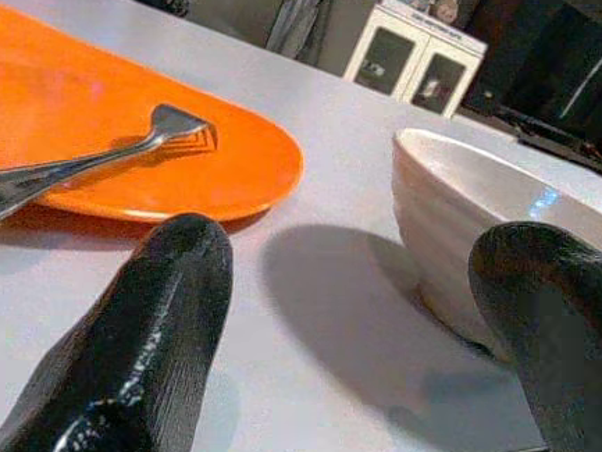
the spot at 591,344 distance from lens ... 7.0cm
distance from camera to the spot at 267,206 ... 25.6cm
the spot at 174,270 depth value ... 7.6cm
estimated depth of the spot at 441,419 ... 19.1cm
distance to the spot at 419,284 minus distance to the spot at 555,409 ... 19.4cm
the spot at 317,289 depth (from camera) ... 23.5cm
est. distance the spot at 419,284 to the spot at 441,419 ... 9.1cm
